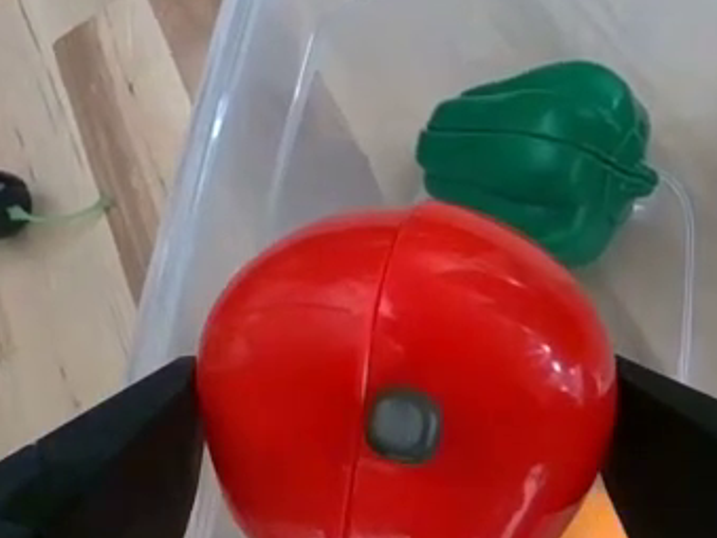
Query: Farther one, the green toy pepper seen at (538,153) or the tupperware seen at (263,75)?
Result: The tupperware
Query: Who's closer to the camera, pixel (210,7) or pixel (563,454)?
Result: Pixel (563,454)
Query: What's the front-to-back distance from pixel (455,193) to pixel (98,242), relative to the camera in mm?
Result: 61 millimetres
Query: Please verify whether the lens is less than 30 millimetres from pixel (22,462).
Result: No
